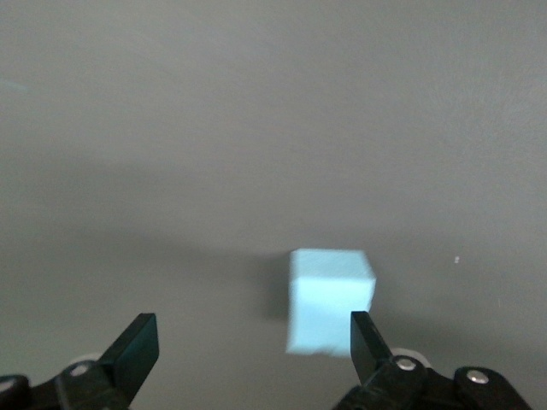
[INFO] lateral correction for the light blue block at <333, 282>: right: 5.1 centimeters
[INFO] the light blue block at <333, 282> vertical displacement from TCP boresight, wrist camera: up: 0.3 centimeters
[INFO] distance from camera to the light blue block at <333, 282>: 23.7 centimeters
